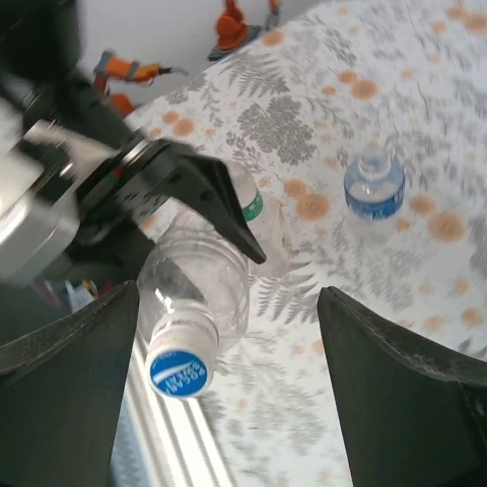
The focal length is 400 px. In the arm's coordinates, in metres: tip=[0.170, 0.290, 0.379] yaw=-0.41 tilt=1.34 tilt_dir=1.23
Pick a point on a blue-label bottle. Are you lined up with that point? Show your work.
Blue-label bottle: pixel (374, 187)
Going straight down, the gripper lands at: (319, 392)
Gap right in the picture: about 0.086 m
Gap up in the picture: about 0.188 m
Picture right, in the arm's axes = (cos(yaw), sin(yaw)) = (cos(-0.41), sin(-0.41)) = (0.917, -0.399)
Picture up, in the arm's axes = (-sin(yaw), cos(yaw)) = (0.399, 0.917)
Move = gap right * picture right + gap up * picture up = 0.086 * (0.917, -0.399) + 0.188 * (0.399, 0.917) = (0.154, 0.138) m
Goal = tip + move = (0.170, 0.290) + (0.154, 0.138) = (0.324, 0.428) m
Length of the move = sqrt(0.154^2 + 0.138^2) = 0.207 m
Lined up (within 0.02 m)? 0.207 >= 0.02, so no
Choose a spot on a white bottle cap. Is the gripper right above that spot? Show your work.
White bottle cap: pixel (181, 370)
Going straight down, the gripper lands at: (319, 392)
Gap right in the picture: about -0.029 m
Gap up in the picture: about -0.024 m (as if seen from straight overhead; perspective puts the point's pixel above the landing spot)
Picture right, in the arm's axes = (cos(yaw), sin(yaw)) = (cos(-0.41), sin(-0.41)) = (0.917, -0.399)
Picture up, in the arm's axes = (-sin(yaw), cos(yaw)) = (0.399, 0.917)
Move = gap right * picture right + gap up * picture up = -0.029 * (0.917, -0.399) + (-0.024) * (0.399, 0.917) = (-0.036, -0.010) m
Goal = tip + move = (0.170, 0.290) + (-0.036, -0.010) = (0.134, 0.280) m
Length of the move = sqrt((-0.036)^2 + (-0.010)^2) = 0.037 m
Lined up (within 0.02 m)? 0.037 >= 0.02, so no
